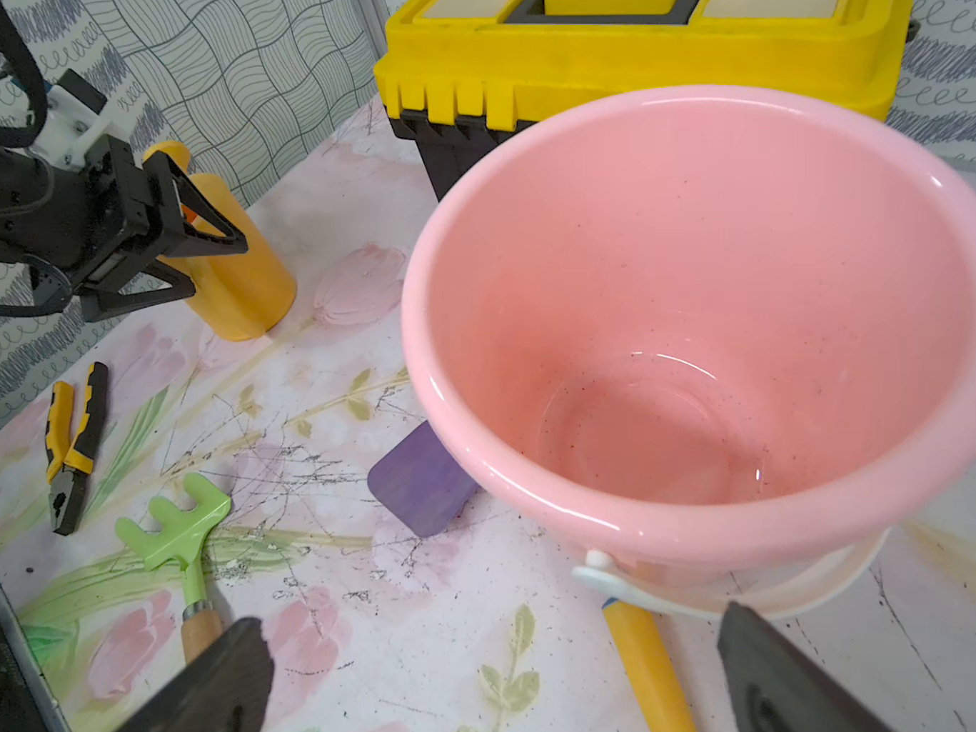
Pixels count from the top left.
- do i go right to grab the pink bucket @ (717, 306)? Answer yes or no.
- yes
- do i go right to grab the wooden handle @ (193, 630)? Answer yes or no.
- no
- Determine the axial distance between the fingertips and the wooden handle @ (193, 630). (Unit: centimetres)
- 14.5 centimetres.
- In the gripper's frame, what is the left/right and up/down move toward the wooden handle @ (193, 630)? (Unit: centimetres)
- Move the gripper 19.6 centimetres to the left and 19.8 centimetres down.
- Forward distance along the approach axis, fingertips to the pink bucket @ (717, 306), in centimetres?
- About 22.4 centimetres, forward only.
